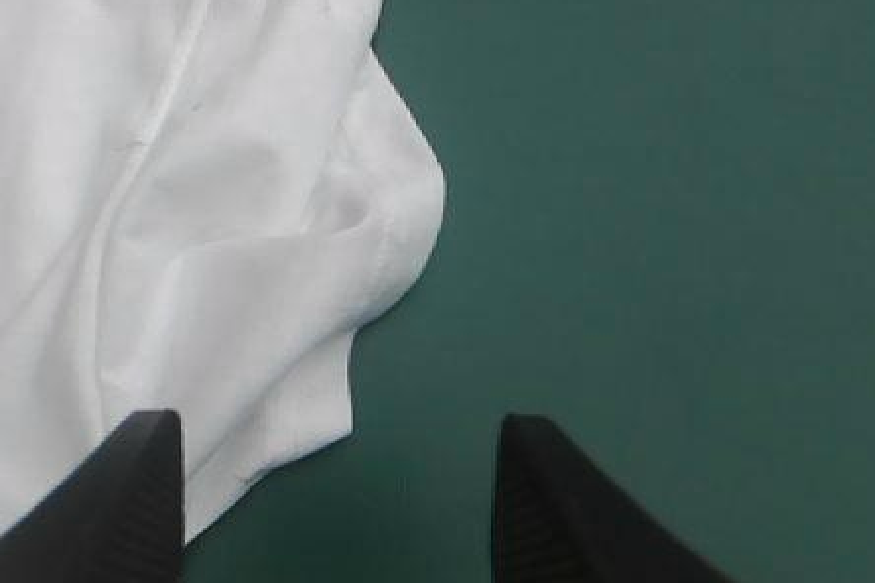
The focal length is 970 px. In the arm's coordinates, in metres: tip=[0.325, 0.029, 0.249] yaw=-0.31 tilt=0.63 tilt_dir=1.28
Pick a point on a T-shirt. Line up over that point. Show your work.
T-shirt: pixel (66, 154)
Going straight down, the gripper lands at: (333, 491)
Gap right in the image: about -0.083 m
Gap up in the image: about 0.096 m
Image right, in the arm's axes = (cos(yaw), sin(yaw)) = (cos(-0.31), sin(-0.31)) = (0.952, -0.305)
Image up, in the arm's axes = (-sin(yaw), cos(yaw)) = (0.305, 0.952)
Move = gap right * image right + gap up * image up = -0.083 * (0.952, -0.305) + 0.096 * (0.305, 0.952) = (-0.050, 0.117) m
New position = tip + move = (0.325, 0.029) + (-0.050, 0.117) = (0.275, 0.146) m
Length of the move = sqrt((-0.050)^2 + 0.117^2) = 0.127 m
Lined up before moving (within 0.02 m)? 0.127 >= 0.02, so no
